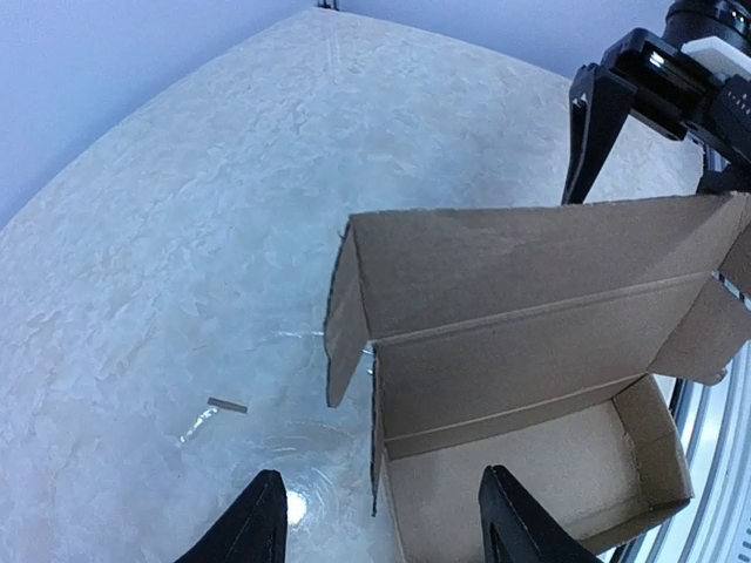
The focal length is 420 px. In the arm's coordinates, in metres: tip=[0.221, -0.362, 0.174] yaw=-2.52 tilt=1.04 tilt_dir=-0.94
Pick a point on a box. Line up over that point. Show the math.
Box: pixel (518, 325)
Spot straight below the gripper: (386, 509)
Gap right in the picture: about 0.054 m
Gap up in the picture: about 0.061 m
Picture right, in the arm's axes = (cos(yaw), sin(yaw)) = (cos(-2.52), sin(-2.52)) = (-0.813, -0.582)
Picture up, in the arm's axes = (-sin(yaw), cos(yaw)) = (0.582, -0.813)
Move = gap right * picture right + gap up * picture up = 0.054 * (-0.813, -0.582) + 0.061 * (0.582, -0.813) = (-0.008, -0.081) m
Target = tip + move = (0.221, -0.362) + (-0.008, -0.081) = (0.213, -0.443) m
Length of the move = sqrt((-0.008)^2 + (-0.081)^2) = 0.081 m
Lined up to begin with (within 0.02 m)? 0.081 >= 0.02, so no
